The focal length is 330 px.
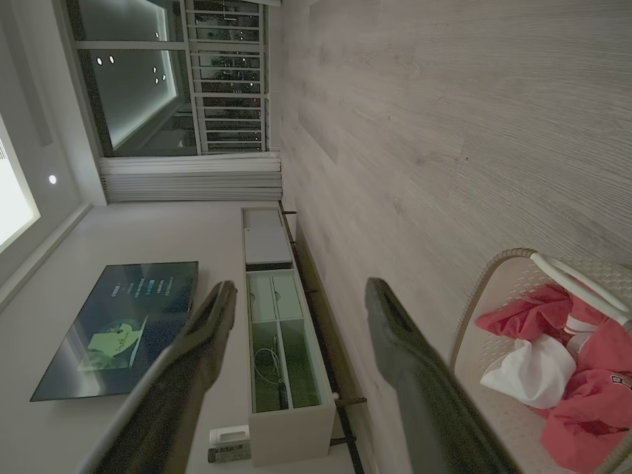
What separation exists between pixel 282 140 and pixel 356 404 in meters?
3.08

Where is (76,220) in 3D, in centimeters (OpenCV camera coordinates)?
(-260.0, -17.3, 340.1)

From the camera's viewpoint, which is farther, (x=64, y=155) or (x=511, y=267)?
(x=64, y=155)

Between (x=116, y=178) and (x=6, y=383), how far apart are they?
107.60 inches

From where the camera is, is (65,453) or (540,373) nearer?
(540,373)

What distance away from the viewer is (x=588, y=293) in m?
0.32

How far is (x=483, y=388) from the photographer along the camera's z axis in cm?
53.8

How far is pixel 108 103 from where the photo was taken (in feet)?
13.73

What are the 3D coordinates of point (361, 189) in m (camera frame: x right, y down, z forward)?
(0.190, -0.196, 1.385)

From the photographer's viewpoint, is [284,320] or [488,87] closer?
[488,87]

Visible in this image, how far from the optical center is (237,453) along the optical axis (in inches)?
54.68

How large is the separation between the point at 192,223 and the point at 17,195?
5.468 feet

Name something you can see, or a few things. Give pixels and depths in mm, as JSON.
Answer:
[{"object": "wall-mounted screen", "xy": [121, 330], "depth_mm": 1898}, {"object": "low TV cabinet", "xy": [278, 343], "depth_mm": 1706}]

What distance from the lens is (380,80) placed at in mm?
1140

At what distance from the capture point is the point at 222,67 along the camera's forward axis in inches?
159.54

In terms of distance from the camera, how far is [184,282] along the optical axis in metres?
2.35

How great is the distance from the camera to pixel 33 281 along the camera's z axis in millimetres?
2470

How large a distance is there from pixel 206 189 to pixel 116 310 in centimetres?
222.5
